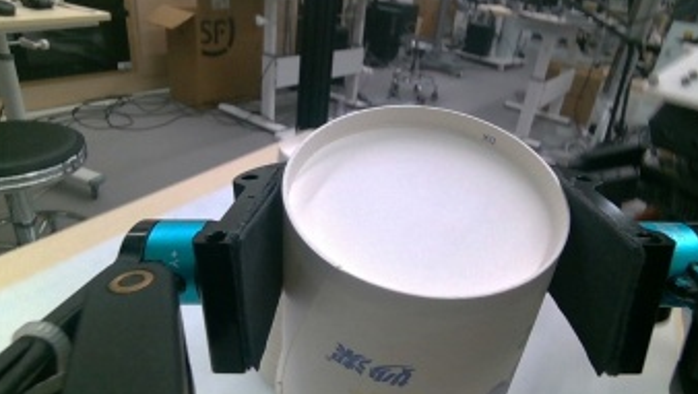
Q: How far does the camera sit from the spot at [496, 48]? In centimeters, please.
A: 419.7 centimeters
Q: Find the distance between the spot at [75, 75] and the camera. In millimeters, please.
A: 2401 millimeters
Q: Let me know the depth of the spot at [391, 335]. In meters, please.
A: 0.069 meters
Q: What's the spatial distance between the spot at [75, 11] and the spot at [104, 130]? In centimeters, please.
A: 87.3 centimeters
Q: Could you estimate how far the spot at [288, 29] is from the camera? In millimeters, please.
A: 2303 millimeters
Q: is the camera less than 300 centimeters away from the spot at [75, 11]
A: yes
